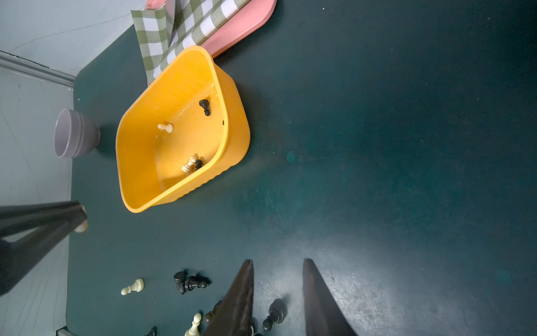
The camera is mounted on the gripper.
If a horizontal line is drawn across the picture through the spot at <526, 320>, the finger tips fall above it.
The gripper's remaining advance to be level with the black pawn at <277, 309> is 71 mm.
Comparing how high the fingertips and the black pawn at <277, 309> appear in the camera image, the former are higher.
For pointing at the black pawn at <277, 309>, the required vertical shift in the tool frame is down.
